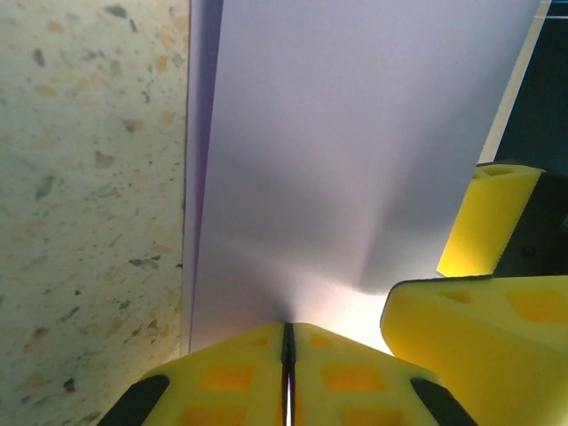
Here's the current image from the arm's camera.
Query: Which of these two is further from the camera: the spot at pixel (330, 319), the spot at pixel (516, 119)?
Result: spot at pixel (516, 119)
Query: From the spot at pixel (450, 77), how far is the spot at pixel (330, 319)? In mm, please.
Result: 71
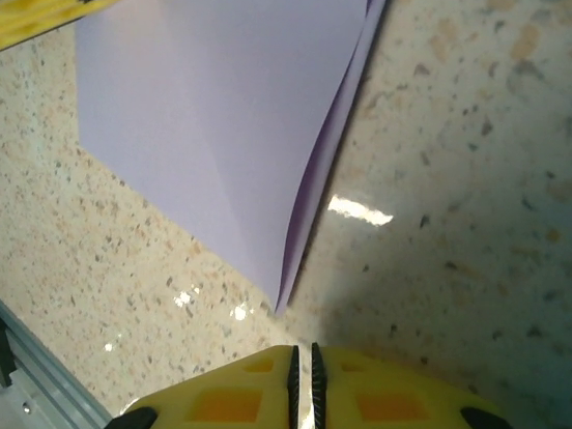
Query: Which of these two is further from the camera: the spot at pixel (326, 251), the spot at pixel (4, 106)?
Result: spot at pixel (4, 106)
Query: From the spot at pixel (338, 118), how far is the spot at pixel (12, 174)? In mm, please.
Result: 185
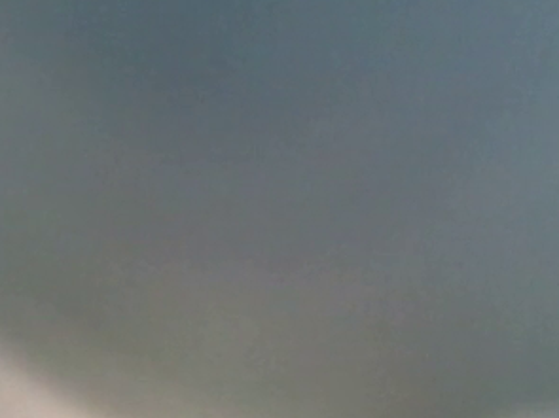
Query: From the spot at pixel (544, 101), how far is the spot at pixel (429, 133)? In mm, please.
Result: 11
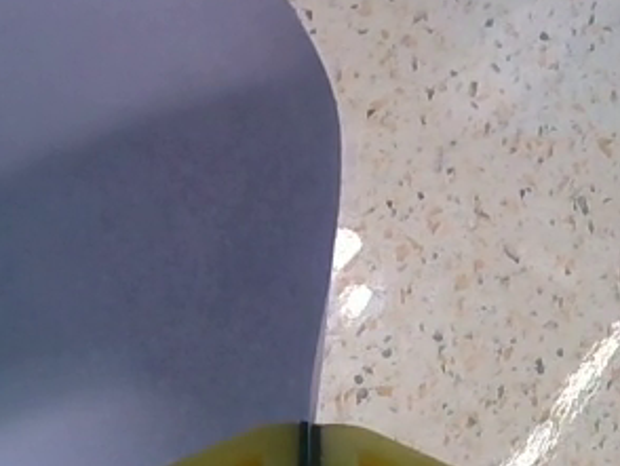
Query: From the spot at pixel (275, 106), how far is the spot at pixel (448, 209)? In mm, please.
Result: 49
